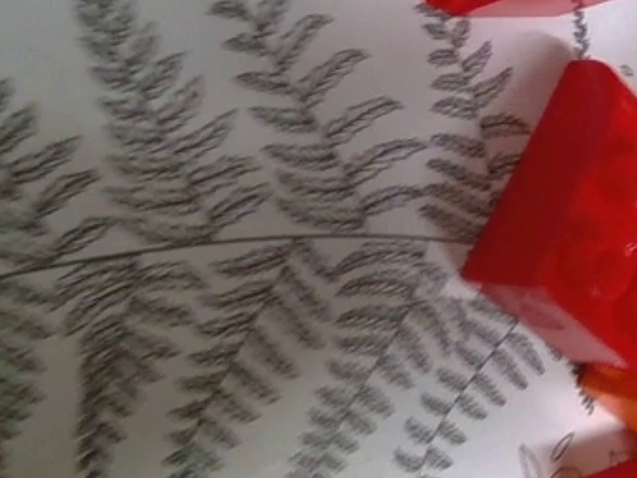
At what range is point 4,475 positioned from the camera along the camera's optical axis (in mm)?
96

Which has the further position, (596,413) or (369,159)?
(596,413)

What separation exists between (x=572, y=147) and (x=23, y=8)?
0.084 meters

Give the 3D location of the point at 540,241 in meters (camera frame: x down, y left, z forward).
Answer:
(0.000, -0.035, 0.113)

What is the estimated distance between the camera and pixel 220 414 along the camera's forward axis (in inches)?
4.25

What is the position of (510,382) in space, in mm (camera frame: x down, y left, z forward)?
(26, -35, 131)

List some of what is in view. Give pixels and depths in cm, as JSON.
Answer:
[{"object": "red legos", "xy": [600, 221], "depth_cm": 11.3}, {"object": "table covering", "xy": [132, 270], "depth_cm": 10.2}]

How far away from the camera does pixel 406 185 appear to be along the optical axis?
12.1 centimetres

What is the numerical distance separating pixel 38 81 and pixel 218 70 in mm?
24

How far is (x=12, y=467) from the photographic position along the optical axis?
0.096m

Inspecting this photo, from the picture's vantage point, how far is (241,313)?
0.109 metres

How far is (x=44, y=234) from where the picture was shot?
0.097 metres

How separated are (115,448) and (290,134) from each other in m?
0.051

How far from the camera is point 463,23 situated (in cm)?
12.5

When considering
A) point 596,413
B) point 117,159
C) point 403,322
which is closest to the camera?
point 117,159

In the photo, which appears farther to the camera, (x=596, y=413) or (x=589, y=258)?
(x=596, y=413)

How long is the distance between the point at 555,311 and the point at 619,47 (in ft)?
0.197

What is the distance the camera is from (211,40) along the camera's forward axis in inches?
4.17
